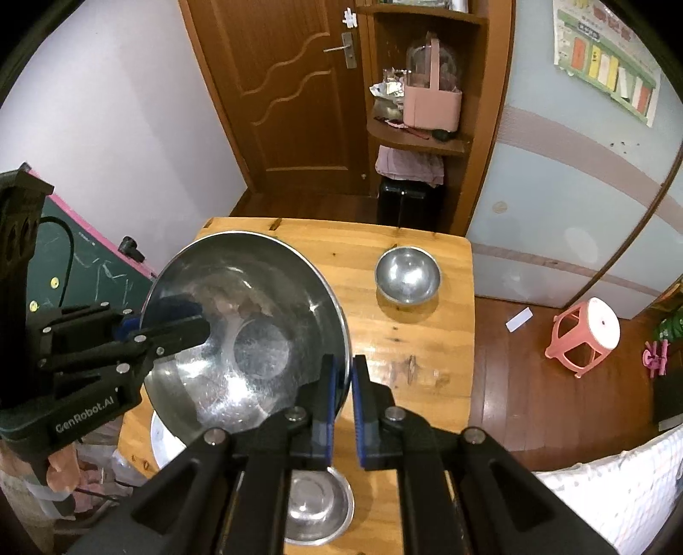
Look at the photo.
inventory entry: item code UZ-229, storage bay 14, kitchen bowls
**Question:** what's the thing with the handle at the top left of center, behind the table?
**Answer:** a brown wooden door

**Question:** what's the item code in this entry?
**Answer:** UZ-229

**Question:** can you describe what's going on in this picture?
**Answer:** a robot with black gripper arms is working over a wooden table in a home, and the gripper on the left is at a big shiny metal bowl. smaller metal bowls sit nearby. around the table there's a brown door, corner shelves, a sliding-door wardrobe and a small plastic stool.

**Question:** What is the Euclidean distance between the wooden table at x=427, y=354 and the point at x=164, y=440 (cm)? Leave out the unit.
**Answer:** 47.9

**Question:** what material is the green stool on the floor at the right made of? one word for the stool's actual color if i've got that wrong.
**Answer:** pink

